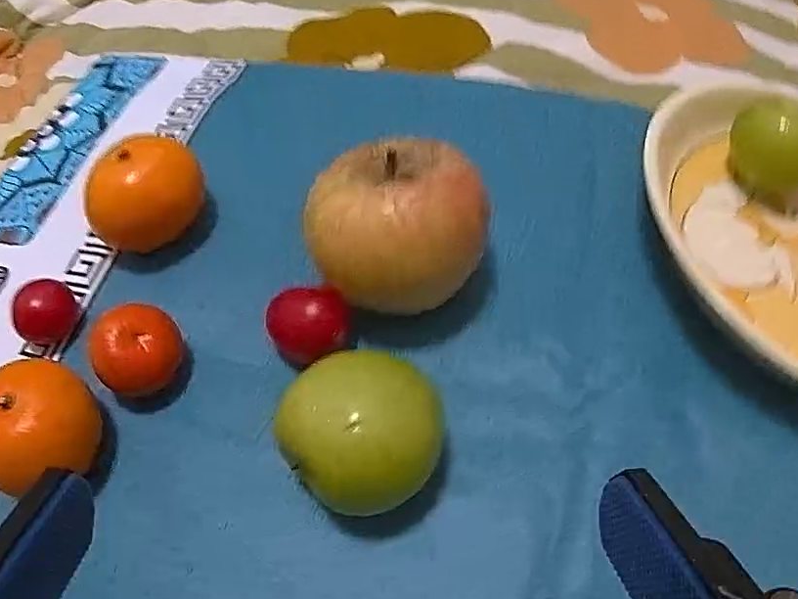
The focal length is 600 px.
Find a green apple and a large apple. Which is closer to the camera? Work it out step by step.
Green apple: pixel (361, 430), depth ≈ 17.8 cm
Large apple: pixel (399, 213), depth ≈ 20.7 cm
Compare the depths: 17.8 < 20.7
Closer to the camera: green apple
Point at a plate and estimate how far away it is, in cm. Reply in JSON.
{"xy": [687, 120], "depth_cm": 26.7}
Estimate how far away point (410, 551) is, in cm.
19.9
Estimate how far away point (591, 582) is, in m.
0.182
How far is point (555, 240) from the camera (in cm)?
26.6
